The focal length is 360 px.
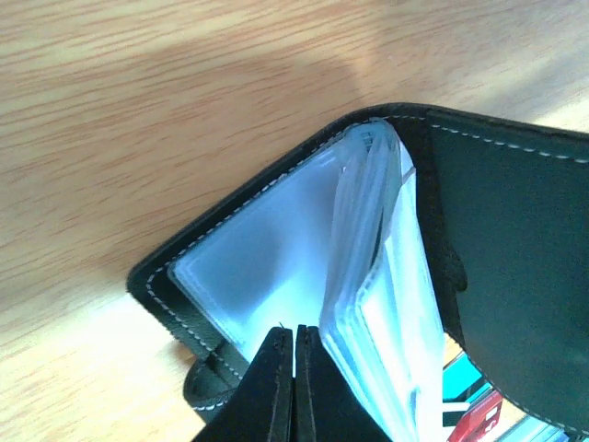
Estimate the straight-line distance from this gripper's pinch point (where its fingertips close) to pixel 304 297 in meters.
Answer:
0.022

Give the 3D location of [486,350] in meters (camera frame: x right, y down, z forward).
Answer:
(0.068, 0.046, 0.124)

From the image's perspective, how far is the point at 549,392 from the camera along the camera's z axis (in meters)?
0.109

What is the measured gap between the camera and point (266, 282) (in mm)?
109

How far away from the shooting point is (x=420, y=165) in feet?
0.325

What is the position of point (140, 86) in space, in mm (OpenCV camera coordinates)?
(-33, -29, 78)

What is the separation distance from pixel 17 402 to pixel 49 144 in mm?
70

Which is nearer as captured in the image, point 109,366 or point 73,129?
point 73,129

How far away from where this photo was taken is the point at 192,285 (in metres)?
0.100

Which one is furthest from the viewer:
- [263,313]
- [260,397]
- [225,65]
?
[263,313]

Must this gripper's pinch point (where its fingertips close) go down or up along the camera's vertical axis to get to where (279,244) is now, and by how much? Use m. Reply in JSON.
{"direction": "up", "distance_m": 0.026}

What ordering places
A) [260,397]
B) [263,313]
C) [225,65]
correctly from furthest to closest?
[263,313] → [225,65] → [260,397]

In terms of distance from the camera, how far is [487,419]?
0.250m

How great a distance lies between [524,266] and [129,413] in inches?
4.78

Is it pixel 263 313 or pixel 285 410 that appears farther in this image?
pixel 263 313

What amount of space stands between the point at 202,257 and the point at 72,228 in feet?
0.104

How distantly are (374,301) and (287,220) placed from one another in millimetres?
35

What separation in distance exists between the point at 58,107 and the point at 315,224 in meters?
0.070

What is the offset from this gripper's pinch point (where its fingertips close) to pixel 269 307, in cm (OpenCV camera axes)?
(-0.8, -0.6, 1.6)

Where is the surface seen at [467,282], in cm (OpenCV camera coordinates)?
(5.5, 2.0, 11.1)

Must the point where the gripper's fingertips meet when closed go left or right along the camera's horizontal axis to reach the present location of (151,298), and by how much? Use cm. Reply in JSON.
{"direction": "left", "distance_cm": 3.9}

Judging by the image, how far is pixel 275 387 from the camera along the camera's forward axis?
6.4 centimetres

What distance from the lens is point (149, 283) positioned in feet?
0.313

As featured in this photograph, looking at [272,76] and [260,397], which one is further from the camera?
[272,76]

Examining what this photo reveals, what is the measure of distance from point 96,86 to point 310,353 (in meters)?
0.071

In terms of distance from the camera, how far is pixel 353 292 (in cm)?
8.3

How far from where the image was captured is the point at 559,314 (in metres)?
0.090
